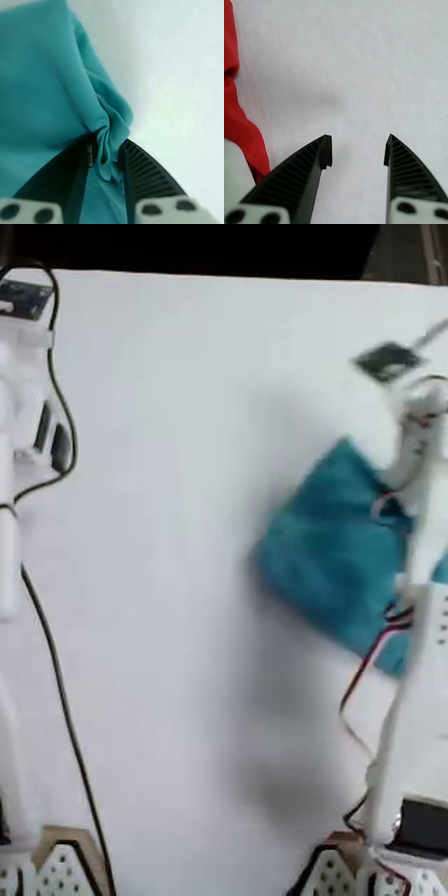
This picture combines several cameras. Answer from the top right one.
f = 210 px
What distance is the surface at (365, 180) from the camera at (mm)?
178 millimeters.
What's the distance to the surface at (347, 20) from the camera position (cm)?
15.1 centimeters.
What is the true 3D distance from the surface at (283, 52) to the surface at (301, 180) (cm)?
10.2 centimeters.
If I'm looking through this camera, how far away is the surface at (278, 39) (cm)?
15.7 centimeters.
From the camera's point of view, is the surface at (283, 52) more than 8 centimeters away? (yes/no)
Yes.
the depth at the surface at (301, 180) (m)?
0.094 meters.
